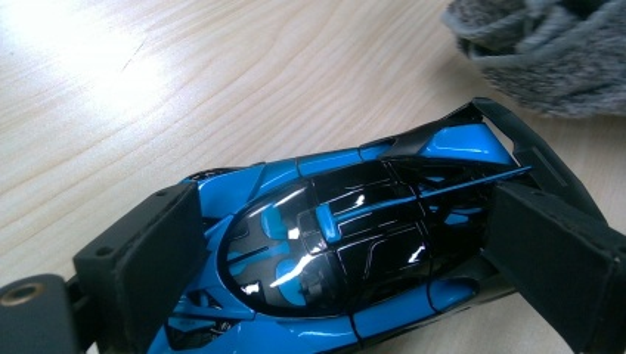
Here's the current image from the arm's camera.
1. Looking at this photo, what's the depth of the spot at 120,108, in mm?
That's 153 millimetres.
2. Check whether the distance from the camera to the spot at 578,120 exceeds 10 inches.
no
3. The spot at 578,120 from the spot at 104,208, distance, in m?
About 0.240 metres.
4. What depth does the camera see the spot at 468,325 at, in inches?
About 4.4 inches from the camera.
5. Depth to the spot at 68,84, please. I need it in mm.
The depth is 159 millimetres.
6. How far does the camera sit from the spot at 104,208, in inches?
Maybe 4.9 inches.
